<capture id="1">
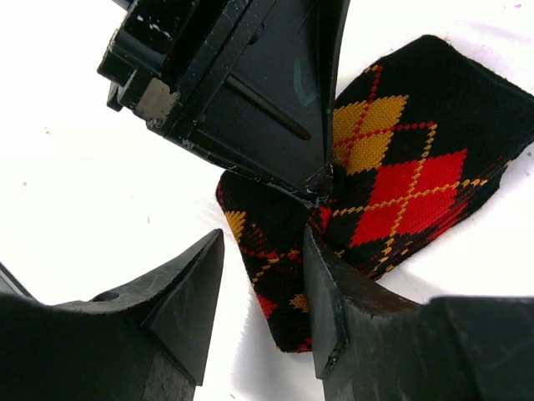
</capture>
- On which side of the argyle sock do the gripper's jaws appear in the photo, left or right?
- Left.
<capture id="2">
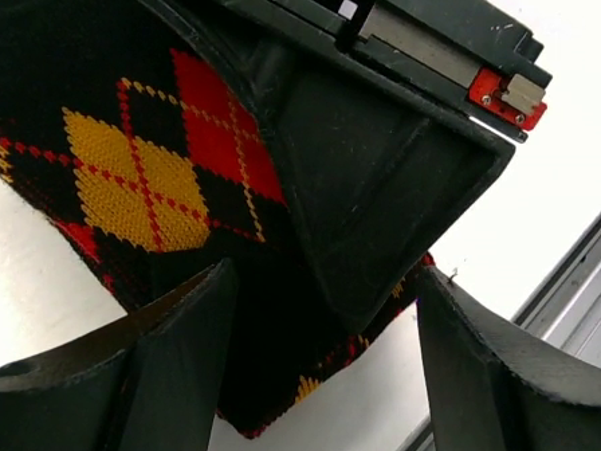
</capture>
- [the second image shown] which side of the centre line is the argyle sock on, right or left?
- Left.
